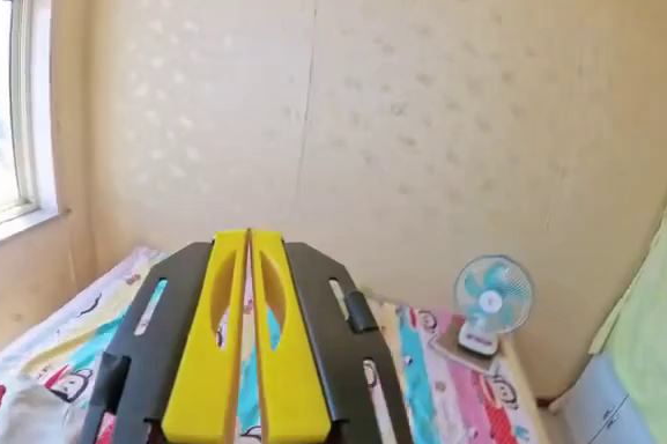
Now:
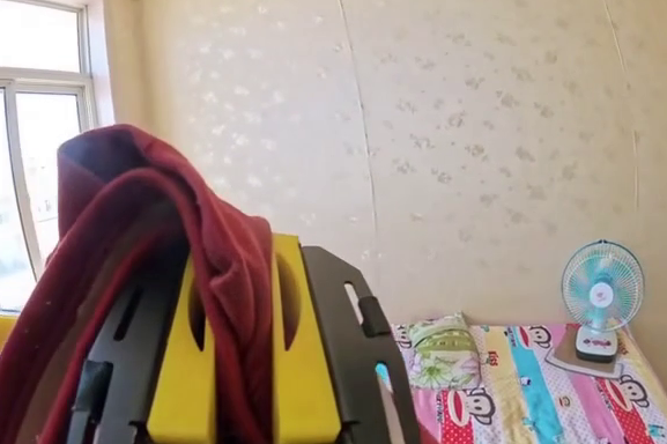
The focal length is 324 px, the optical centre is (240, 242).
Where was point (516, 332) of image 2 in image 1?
[406, 312]
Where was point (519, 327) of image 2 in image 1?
[409, 309]
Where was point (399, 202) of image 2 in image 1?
[322, 173]
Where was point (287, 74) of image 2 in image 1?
[240, 21]
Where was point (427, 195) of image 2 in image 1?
[350, 173]
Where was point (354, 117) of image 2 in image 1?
[297, 81]
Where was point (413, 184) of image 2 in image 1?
[339, 159]
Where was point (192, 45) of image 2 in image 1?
out of view
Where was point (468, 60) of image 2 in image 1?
[427, 57]
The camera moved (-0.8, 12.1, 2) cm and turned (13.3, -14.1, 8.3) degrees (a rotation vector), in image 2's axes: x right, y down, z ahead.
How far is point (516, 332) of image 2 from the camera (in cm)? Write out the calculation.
In image 1: (406, 312)
Lens distortion: too large to triangulate
Depth ≈ 122.9 cm
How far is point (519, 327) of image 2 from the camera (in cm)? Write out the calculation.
In image 1: (409, 309)
Lens distortion: too large to triangulate
Depth ≈ 124.5 cm
